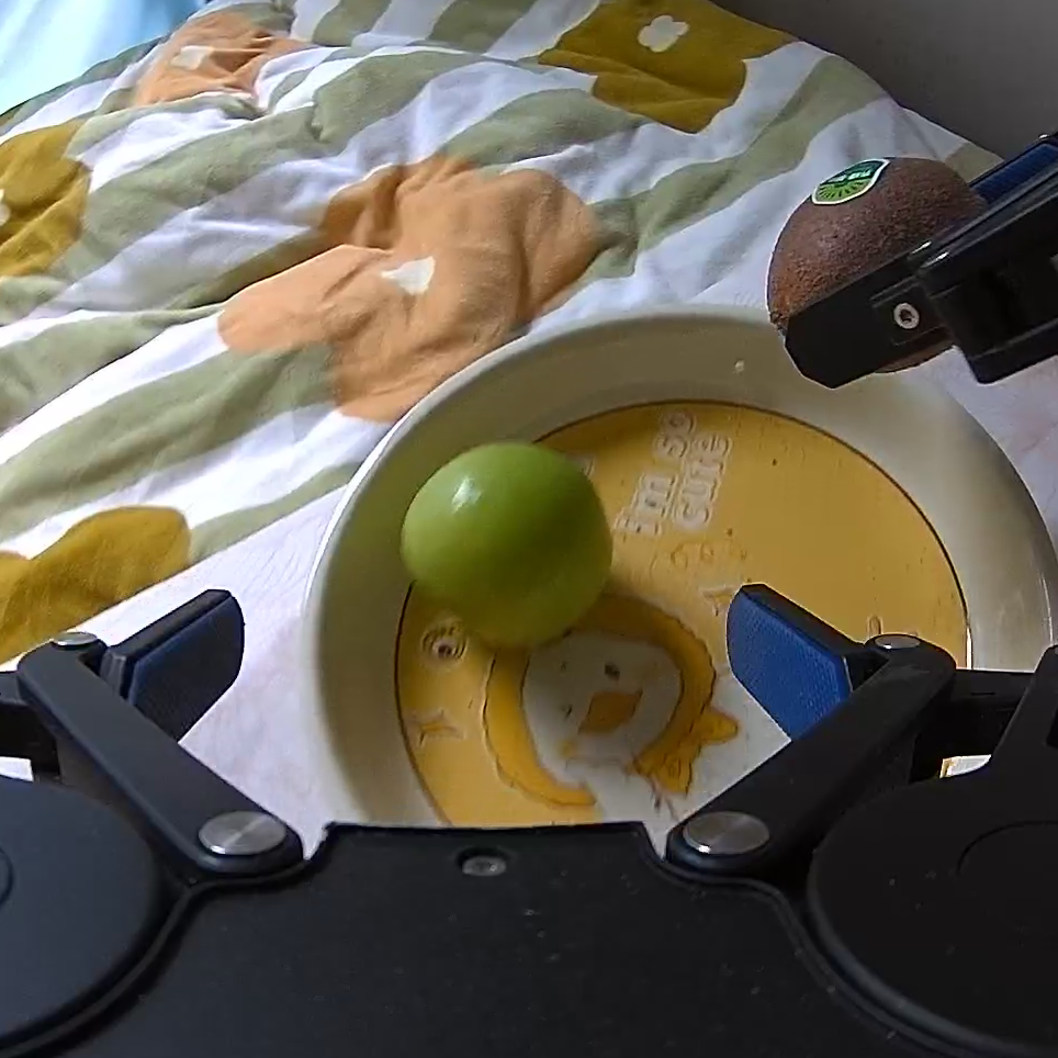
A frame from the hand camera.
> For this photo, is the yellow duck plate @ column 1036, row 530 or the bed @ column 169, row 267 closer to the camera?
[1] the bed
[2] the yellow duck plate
[2] the yellow duck plate
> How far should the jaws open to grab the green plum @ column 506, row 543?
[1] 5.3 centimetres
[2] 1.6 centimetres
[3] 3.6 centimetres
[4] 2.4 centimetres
[1] 5.3 centimetres
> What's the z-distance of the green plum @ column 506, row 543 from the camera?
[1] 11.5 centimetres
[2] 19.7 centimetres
[2] 19.7 centimetres
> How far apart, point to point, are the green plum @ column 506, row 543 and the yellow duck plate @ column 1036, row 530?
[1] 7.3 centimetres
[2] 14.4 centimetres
[2] 14.4 centimetres
